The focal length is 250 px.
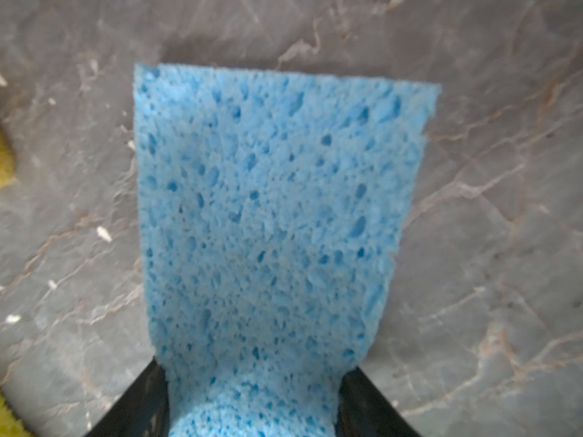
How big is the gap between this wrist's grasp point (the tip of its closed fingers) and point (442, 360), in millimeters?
77

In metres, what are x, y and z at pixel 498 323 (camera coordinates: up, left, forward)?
(-0.037, -0.076, 0.106)

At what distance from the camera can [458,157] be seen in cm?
8.7

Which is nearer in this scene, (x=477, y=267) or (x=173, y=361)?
(x=173, y=361)

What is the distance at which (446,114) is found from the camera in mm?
83

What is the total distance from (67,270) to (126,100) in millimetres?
66

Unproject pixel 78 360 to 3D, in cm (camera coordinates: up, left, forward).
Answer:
(-5.9, 9.3, 9.5)

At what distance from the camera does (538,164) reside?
0.295ft

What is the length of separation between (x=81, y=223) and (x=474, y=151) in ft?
0.445

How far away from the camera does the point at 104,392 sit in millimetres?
100

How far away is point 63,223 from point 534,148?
0.160 meters

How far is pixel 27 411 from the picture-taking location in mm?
99

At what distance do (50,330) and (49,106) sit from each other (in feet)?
0.280

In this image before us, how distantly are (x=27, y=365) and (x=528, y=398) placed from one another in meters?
0.215

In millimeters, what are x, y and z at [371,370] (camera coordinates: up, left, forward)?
(-59, -32, 107)

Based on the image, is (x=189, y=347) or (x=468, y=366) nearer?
(x=189, y=347)

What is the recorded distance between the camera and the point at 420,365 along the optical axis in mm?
109

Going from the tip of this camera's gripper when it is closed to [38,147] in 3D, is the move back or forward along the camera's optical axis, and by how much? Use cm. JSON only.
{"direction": "back", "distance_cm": 2.2}

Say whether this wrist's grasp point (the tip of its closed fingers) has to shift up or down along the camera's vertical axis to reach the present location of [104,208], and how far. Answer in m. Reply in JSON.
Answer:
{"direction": "up", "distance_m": 0.054}

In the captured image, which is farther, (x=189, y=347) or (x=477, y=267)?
(x=477, y=267)

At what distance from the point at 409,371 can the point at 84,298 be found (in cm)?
13.5

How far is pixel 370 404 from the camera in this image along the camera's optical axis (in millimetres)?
73

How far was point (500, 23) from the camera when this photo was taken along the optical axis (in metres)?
0.078

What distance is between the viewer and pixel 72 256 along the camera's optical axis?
8.2 centimetres

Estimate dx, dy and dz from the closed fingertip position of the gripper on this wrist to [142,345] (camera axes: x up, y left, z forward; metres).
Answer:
(0.000, 0.047, 0.002)
